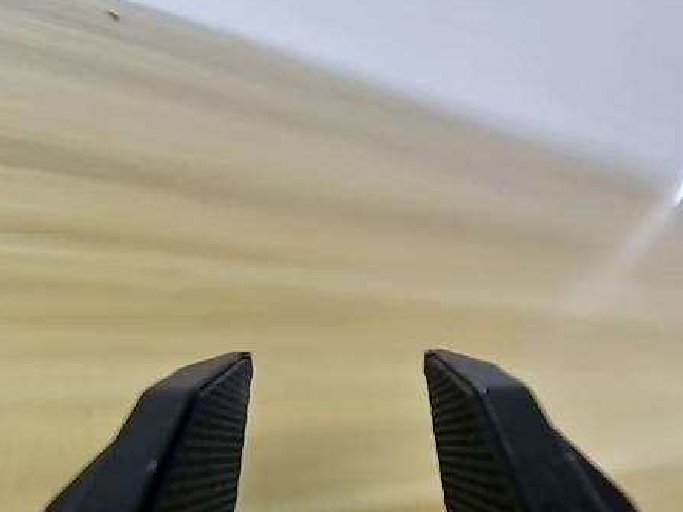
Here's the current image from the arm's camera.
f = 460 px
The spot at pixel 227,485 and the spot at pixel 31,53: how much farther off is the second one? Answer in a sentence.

In this image, the spot at pixel 31,53 is behind the spot at pixel 227,485 by roughly 25.8 cm.

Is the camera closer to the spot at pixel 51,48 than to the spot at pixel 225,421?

nope

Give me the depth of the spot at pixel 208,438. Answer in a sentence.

The depth at the spot at pixel 208,438 is 7.1 cm.

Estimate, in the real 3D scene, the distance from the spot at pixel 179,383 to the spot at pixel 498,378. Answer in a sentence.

A string stretched from the spot at pixel 179,383 to the spot at pixel 498,378 would measure 5.2 cm.

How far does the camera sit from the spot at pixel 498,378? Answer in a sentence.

The range from the camera to the spot at pixel 498,378 is 7.4 cm.

